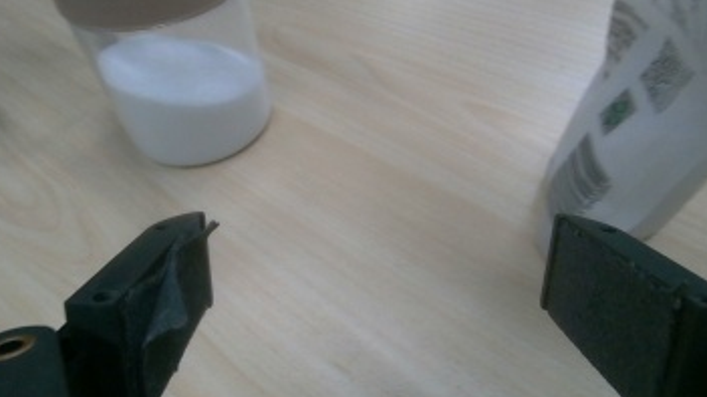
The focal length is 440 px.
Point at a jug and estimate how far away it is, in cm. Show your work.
Pixel: (172, 67)
Endpoints: (96, 69), (254, 36)
Span in pixels = sqrt((254 - 96)^2 + (69 - 36)^2) = 161 px
Physical span: about 7.3 cm
Depth = focal length * physical span / span in pixels = 440 * 7.3 / 161 = 20.0 cm
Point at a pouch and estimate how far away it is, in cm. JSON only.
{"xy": [661, 95], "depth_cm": 12.9}
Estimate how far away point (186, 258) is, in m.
0.08
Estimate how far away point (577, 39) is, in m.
0.29
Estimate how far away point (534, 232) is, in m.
0.19
